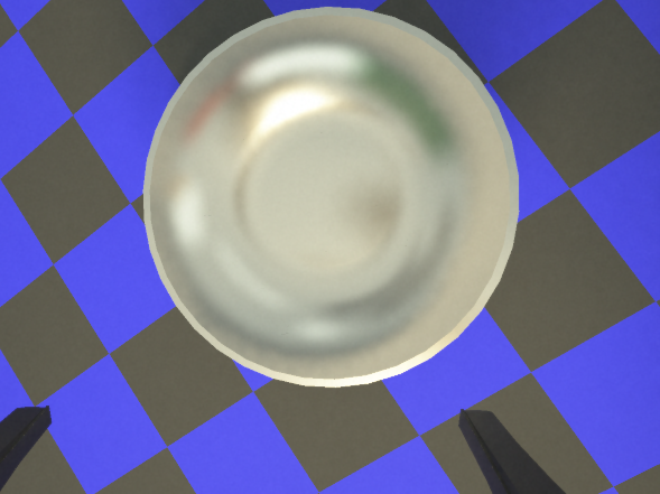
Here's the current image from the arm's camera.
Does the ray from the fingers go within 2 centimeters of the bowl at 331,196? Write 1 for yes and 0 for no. 0
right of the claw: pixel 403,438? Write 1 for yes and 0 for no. 1
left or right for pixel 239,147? left
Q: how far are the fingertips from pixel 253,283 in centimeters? about 8.6 centimeters
